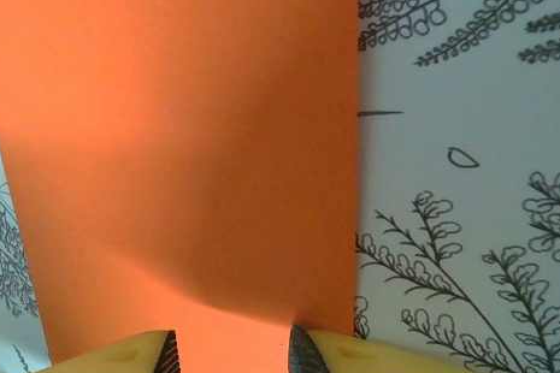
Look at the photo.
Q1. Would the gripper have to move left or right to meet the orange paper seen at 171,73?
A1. left

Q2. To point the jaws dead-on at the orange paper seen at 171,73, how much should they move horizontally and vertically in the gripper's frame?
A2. left by 0.5 inches, then up by 2.0 inches

